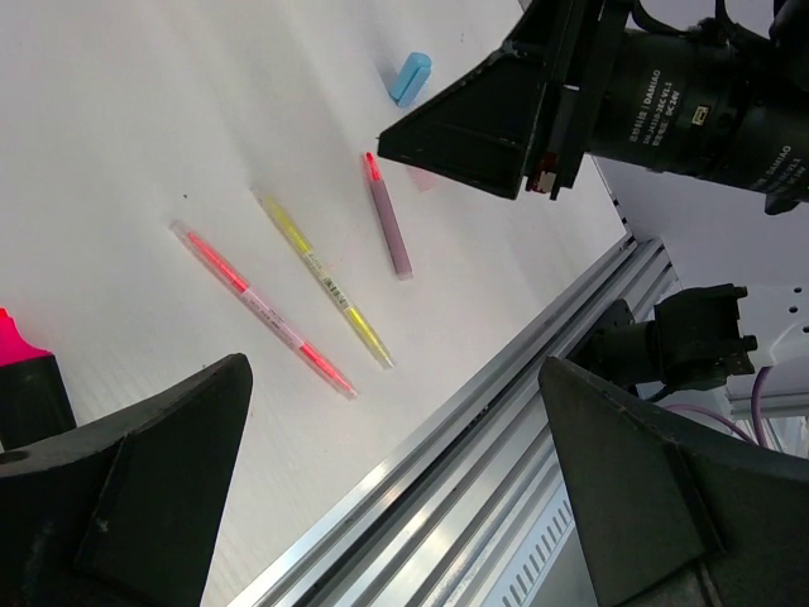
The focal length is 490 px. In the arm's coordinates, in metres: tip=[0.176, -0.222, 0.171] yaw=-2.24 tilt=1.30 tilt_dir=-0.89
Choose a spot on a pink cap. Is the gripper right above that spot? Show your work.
Pink cap: pixel (15, 350)
Going straight down, the gripper lands at: (212, 423)
Offset right in the picture: about -0.093 m
Offset up in the picture: about 0.021 m
Picture right, in the arm's axes = (cos(yaw), sin(yaw)) = (cos(-2.24), sin(-2.24)) = (-0.620, -0.784)
Picture up, in the arm's axes = (-sin(yaw), cos(yaw)) = (0.784, -0.620)
Move = offset right * picture right + offset up * picture up = -0.093 * (-0.620, -0.784) + 0.021 * (0.784, -0.620) = (0.074, 0.060) m
Goal = tip + move = (0.176, -0.222) + (0.074, 0.060) = (0.250, -0.162) m
Length of the move = sqrt(0.074^2 + 0.060^2) = 0.095 m
Lined up (within 0.02 m)? 0.095 >= 0.02, so no
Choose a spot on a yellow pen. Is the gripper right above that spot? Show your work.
Yellow pen: pixel (273, 209)
Going straight down, the gripper lands at: (212, 423)
Offset right in the picture: about 0.017 m
Offset up in the picture: about 0.140 m
Picture right, in the arm's axes = (cos(yaw), sin(yaw)) = (cos(-2.24), sin(-2.24)) = (-0.620, -0.784)
Picture up, in the arm's axes = (-sin(yaw), cos(yaw)) = (0.784, -0.620)
Move = offset right * picture right + offset up * picture up = 0.017 * (-0.620, -0.784) + 0.140 * (0.784, -0.620) = (0.099, -0.100) m
Goal = tip + move = (0.176, -0.222) + (0.099, -0.100) = (0.275, -0.322) m
Length of the move = sqrt(0.099^2 + (-0.100)^2) = 0.141 m
Lined up (within 0.02 m)? 0.141 >= 0.02, so no
